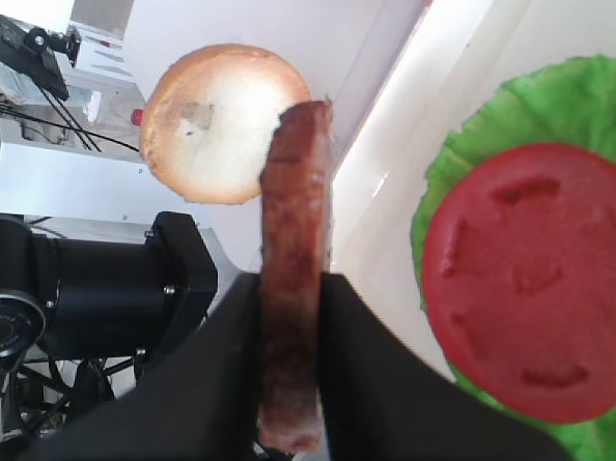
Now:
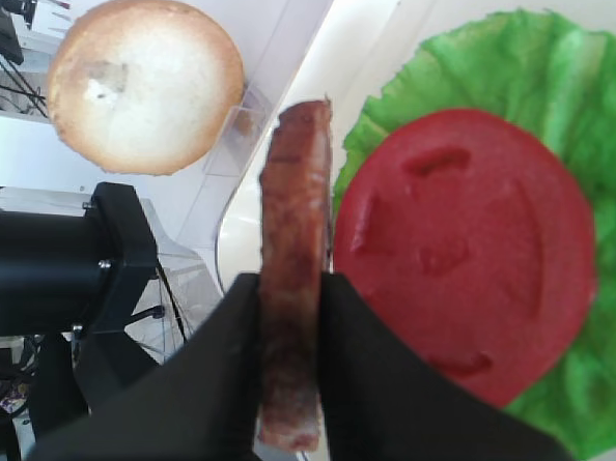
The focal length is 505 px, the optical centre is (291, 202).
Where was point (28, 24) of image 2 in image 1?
[72, 62]
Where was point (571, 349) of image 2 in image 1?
out of view
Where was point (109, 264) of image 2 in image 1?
[173, 290]
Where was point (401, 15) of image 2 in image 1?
[470, 56]
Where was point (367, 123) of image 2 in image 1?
[450, 156]
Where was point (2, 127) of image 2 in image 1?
[51, 160]
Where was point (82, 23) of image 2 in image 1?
[177, 69]
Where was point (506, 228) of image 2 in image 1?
[599, 250]
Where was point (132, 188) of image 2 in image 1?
[190, 217]
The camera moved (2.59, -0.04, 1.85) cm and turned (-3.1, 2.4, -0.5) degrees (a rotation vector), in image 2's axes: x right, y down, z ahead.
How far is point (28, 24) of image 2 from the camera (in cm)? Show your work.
Match in image 1: (72, 62)
Lens distortion: small
With the camera's turn undone = (72, 62) rotated by (3.1, -2.4, 0.5) degrees = (44, 27)
Disparity in x = 44 - 28 = 16 px
Pixels from centre = 44 - 291 = -247 px
Depth = (focal length × move right - pixels from centre × move ahead) / disparity = (505 × 2.59 - (-247) × 1.85) / 16 = (1307.95 - (-456.95)) / 16 = 1764.9 / 16 = 110.3 cm
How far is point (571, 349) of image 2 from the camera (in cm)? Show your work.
Match in image 1: out of view, so can't triangulate
Depth ≈ 12.3 cm
